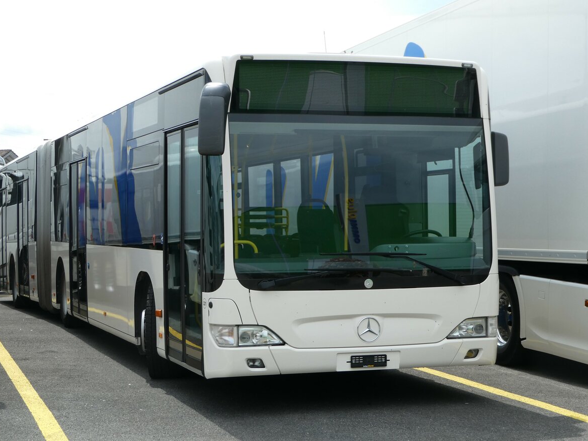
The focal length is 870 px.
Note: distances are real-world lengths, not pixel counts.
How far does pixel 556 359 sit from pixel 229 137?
5.80m

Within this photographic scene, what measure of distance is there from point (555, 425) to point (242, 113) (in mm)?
3316

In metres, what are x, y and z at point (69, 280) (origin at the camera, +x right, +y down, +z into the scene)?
(-3.26, 0.88, 12.55)

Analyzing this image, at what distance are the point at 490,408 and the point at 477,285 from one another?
102cm

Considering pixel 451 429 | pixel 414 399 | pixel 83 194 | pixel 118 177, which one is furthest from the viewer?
pixel 83 194

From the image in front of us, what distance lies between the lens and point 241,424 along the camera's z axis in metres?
6.53

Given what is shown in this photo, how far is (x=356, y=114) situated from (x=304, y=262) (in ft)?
4.14

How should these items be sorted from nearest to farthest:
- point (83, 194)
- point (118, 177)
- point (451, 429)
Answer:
1. point (451, 429)
2. point (118, 177)
3. point (83, 194)

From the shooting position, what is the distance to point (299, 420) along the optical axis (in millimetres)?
6641

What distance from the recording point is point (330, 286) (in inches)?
261

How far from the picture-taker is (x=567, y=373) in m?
9.25

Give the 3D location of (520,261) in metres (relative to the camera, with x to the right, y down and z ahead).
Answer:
(2.40, 0.43, 9.17)

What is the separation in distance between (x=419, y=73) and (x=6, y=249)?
542 inches

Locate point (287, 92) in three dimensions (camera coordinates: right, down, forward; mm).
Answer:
(-47, -1000, 6754)

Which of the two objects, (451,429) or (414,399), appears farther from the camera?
(414,399)

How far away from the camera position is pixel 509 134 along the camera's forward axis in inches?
353

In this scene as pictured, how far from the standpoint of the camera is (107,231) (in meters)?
10.2

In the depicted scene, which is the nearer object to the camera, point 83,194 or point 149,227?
point 149,227

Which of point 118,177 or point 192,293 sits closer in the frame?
point 192,293

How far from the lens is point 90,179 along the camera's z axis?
11023 millimetres

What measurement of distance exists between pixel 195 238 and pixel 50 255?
7.60 meters

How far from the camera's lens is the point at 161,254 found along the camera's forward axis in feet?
26.2

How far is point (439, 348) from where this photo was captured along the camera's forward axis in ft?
22.5
